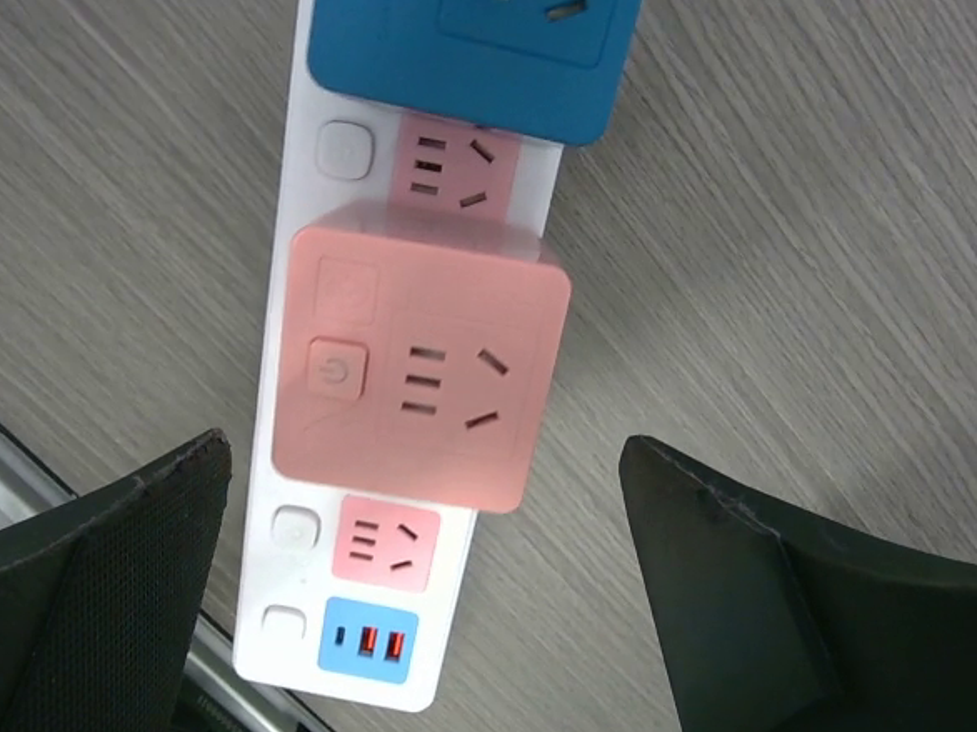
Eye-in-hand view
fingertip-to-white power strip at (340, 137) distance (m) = 0.09
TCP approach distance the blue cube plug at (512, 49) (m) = 0.04
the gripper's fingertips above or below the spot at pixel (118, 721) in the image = above
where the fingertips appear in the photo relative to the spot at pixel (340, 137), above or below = below
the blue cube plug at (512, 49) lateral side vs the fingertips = right
